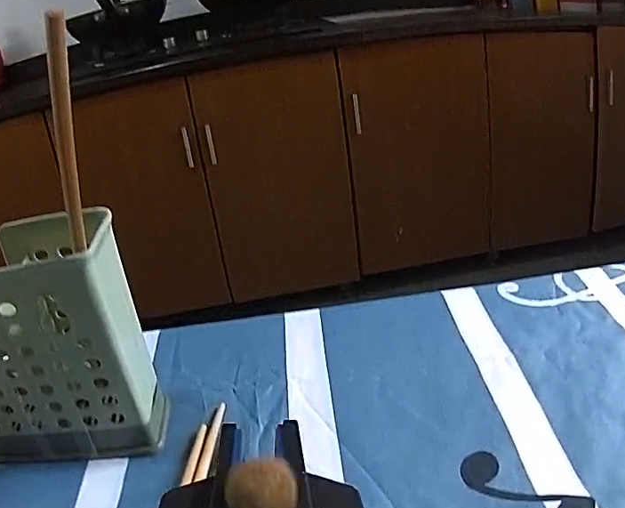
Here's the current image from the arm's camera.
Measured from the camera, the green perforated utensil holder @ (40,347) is 0.3 m away.
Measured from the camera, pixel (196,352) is 0.4 m away.
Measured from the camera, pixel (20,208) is 1.4 m away.
